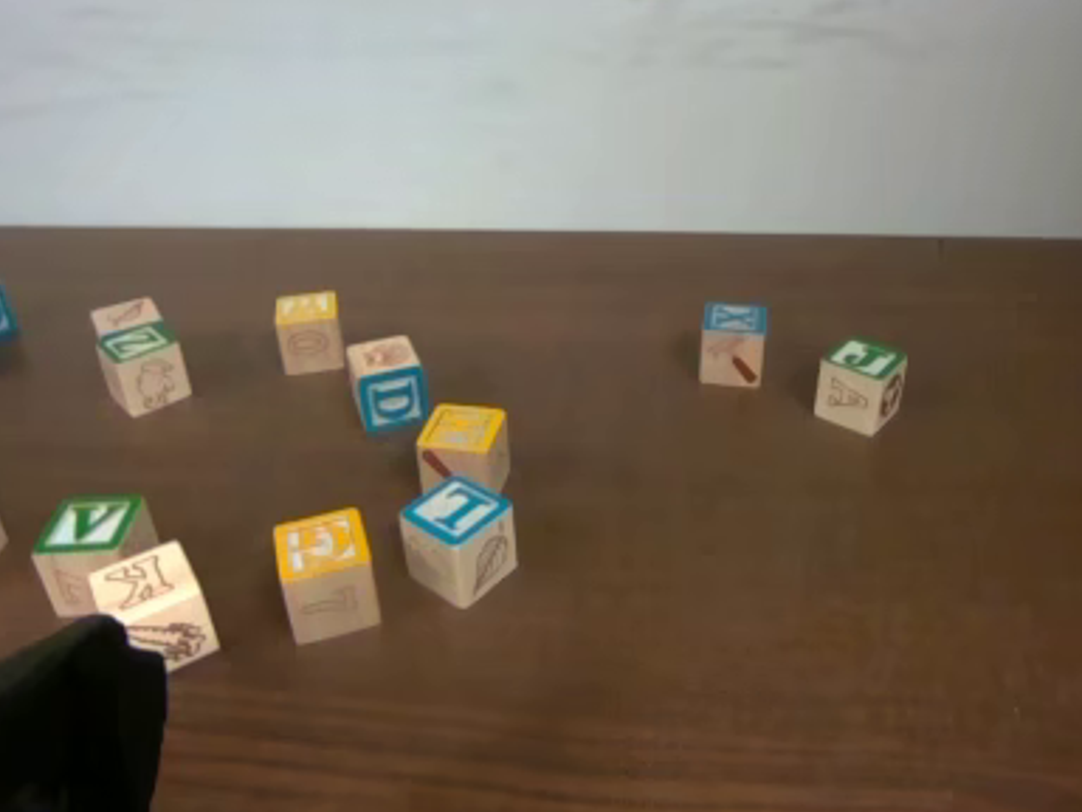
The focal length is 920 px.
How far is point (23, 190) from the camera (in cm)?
65.1
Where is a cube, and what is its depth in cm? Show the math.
Pixel: (457, 525)
Opposite edges: (413, 577), (506, 500)
Apparent size = sqrt((506 - 413)^2 + (577 - 500)^2) = 121 px
Actual size ≈ 4.6 cm
Distance from the camera = focal length * actual size / apparent size = 920 * 4.6 / 121 = 35.0 cm
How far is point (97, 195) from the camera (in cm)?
65.0
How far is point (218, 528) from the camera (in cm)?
37.4
